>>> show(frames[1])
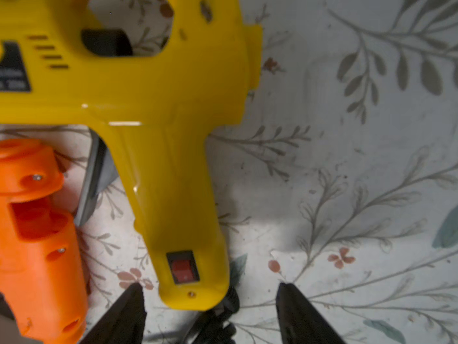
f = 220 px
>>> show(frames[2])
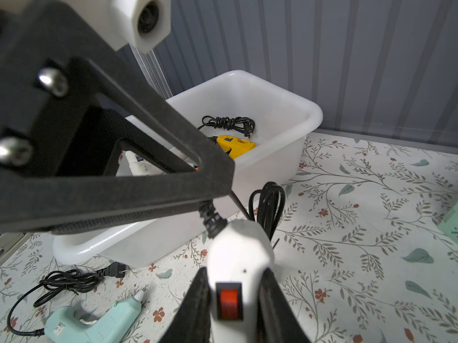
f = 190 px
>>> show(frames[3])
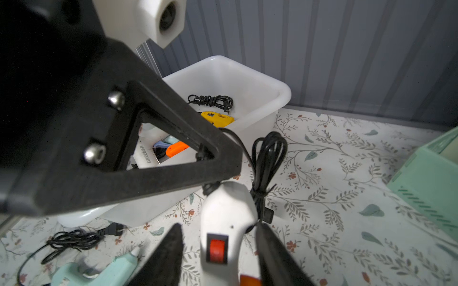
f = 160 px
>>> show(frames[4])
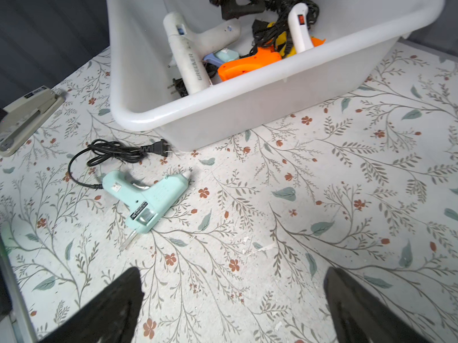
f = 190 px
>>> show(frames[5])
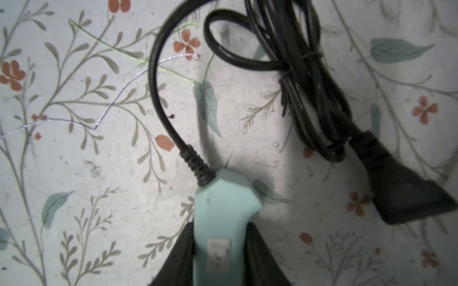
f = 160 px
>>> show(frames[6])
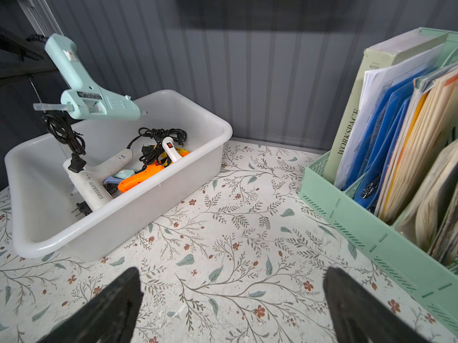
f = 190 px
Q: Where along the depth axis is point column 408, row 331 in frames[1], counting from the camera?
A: Its depth is about 136 millimetres.
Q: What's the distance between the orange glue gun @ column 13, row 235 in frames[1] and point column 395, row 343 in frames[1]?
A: ~209 millimetres
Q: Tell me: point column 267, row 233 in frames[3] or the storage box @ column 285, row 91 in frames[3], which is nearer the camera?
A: Point column 267, row 233 in frames[3], by the look of it.
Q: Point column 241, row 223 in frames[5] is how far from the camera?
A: Roughly 72 millimetres.
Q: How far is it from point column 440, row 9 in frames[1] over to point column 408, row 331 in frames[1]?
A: Approximately 153 millimetres.
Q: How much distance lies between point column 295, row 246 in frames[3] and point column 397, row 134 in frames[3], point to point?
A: Best guess: 303 millimetres.
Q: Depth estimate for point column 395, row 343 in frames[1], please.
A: It's roughly 139 millimetres from the lens.
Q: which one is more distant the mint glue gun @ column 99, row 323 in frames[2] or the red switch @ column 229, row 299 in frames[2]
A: Farther: the mint glue gun
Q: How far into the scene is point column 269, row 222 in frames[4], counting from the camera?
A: The depth is 265 millimetres.
